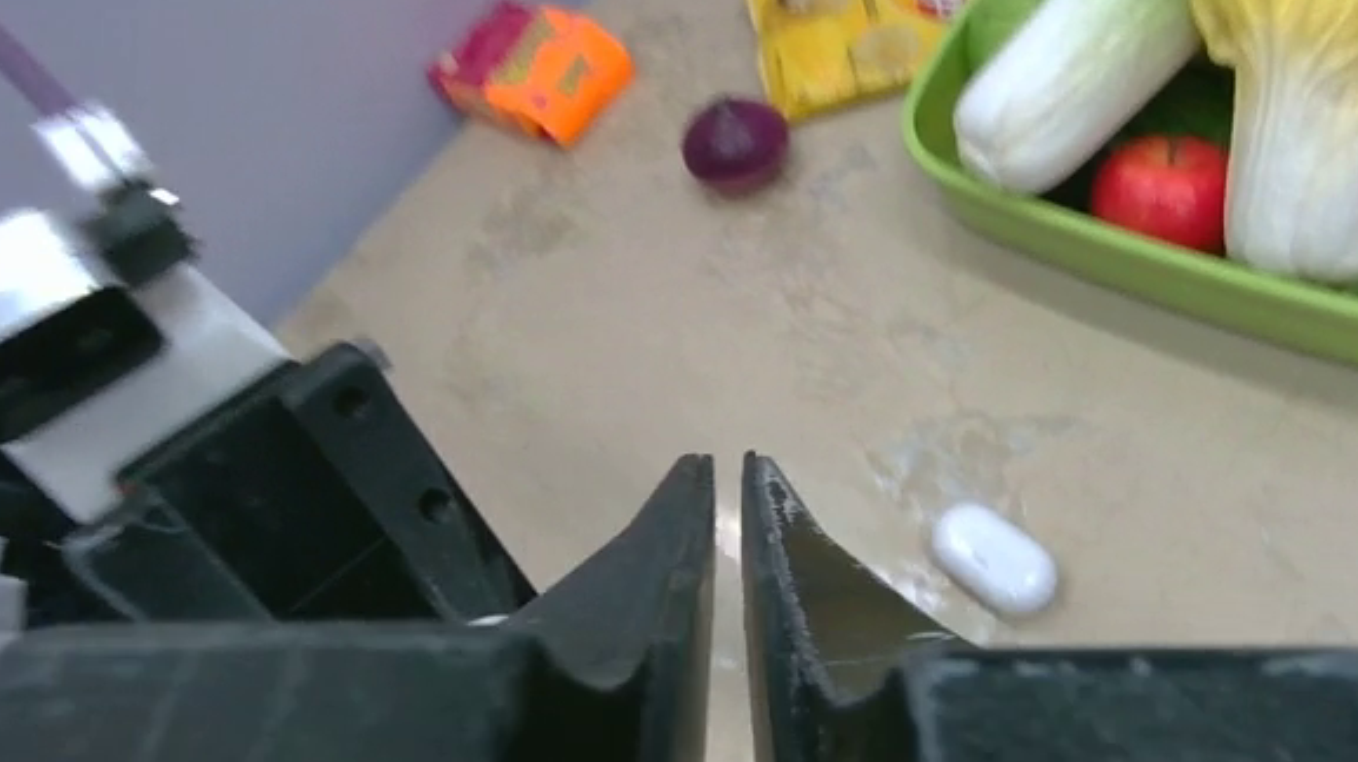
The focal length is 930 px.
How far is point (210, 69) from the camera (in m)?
0.671
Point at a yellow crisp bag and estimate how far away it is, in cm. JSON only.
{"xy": [853, 12], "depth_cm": 69.7}
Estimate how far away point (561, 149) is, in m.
0.757
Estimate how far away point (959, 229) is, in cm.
60.1
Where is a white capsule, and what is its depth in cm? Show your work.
Pixel: (980, 549)
Edges: (940, 520), (1051, 601)
Size in the image = sqrt((1051 - 940)**2 + (601 - 520)**2) = 137 px
True size ~ 6.6 cm
Distance from the camera = focal length * true size / size in the image = 930 * 6.6 / 137 = 44.8 cm
